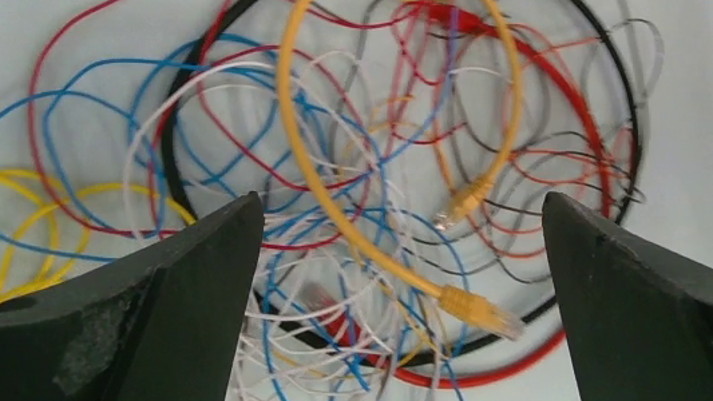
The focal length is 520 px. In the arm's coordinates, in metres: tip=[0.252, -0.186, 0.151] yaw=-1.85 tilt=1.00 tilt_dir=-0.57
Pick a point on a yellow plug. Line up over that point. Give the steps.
Yellow plug: at (472, 308)
Where the gripper would land: (318, 195)
Gap right in the image ≈ 0.073 m
Gap up in the image ≈ -0.056 m
Image right, in the arm's axes = (cos(yaw), sin(yaw)) = (cos(-1.85), sin(-1.85)) = (-0.276, -0.961)
Image up, in the arm's axes = (-sin(yaw), cos(yaw)) = (0.961, -0.276)
Move = gap right × image right + gap up × image up = 0.073 × (-0.276, -0.961) + (-0.056) × (0.961, -0.276) = (-0.074, -0.055) m
New position = tip + move = (0.252, -0.186) + (-0.074, -0.055) = (0.178, -0.241) m
Length of the move = √((-0.074)² + (-0.055)²) = 0.092 m
Lined up to begin with (within 0.02 m)? 0.092 ≥ 0.02, so no
